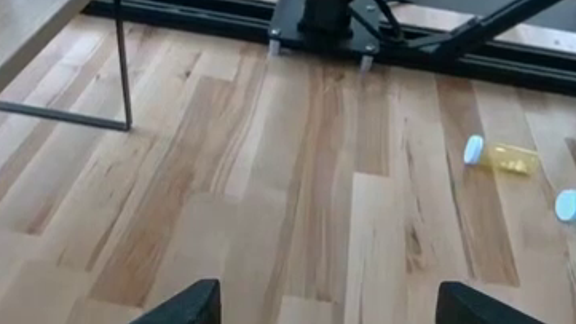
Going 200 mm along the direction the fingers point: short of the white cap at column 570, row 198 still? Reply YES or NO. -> YES
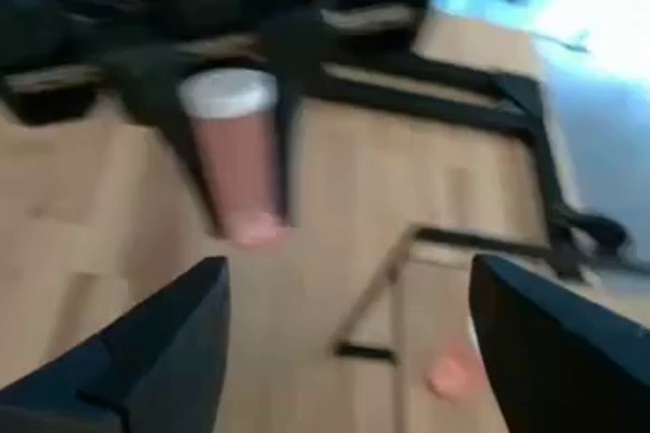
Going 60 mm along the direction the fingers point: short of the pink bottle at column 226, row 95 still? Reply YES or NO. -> YES
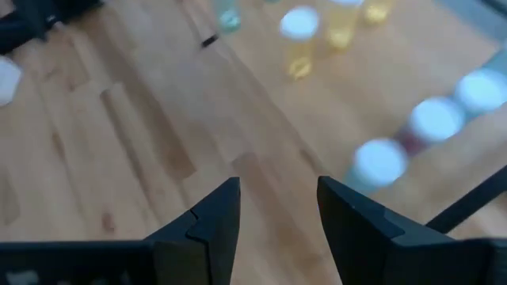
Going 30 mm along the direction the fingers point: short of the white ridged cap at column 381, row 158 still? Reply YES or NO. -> YES
